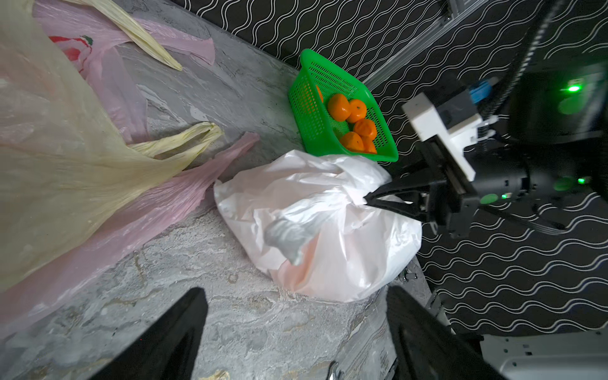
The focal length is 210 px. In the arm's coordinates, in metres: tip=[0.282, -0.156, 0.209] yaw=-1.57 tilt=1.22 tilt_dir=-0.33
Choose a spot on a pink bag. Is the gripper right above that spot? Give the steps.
Pink bag: pixel (165, 203)
Where the gripper would land: (169, 323)
Error right in the picture ~ -0.045 m
Error up in the picture ~ 0.103 m
Picture right, in the arm's axes = (cos(yaw), sin(yaw)) = (cos(-1.57), sin(-1.57)) = (0.001, -1.000)
Picture up, in the arm's axes = (-sin(yaw), cos(yaw)) = (1.000, 0.001)
Move = error right * picture right + error up * picture up = -0.045 * (0.001, -1.000) + 0.103 * (1.000, 0.001) = (0.103, 0.045) m
Target = tip + move = (0.282, -0.156) + (0.103, 0.045) = (0.385, -0.111) m
Length of the move = sqrt(0.103**2 + 0.045**2) = 0.112 m
Lined up (within 0.02 m)? 0.112 >= 0.02, so no
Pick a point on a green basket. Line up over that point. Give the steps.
Green basket: pixel (321, 131)
Where the gripper would land: (169, 323)
Error right in the picture ~ 0.168 m
Error up in the picture ~ 0.321 m
Picture right, in the arm's axes = (cos(yaw), sin(yaw)) = (cos(-1.57), sin(-1.57)) = (0.001, -1.000)
Picture up, in the arm's axes = (-sin(yaw), cos(yaw)) = (1.000, 0.001)
Move = error right * picture right + error up * picture up = 0.168 * (0.001, -1.000) + 0.321 * (1.000, 0.001) = (0.321, -0.168) m
Target = tip + move = (0.282, -0.156) + (0.321, -0.168) = (0.603, -0.324) m
Length of the move = sqrt(0.321**2 + (-0.168)**2) = 0.362 m
Lined up to begin with (within 0.02 m)? 0.362 >= 0.02, so no
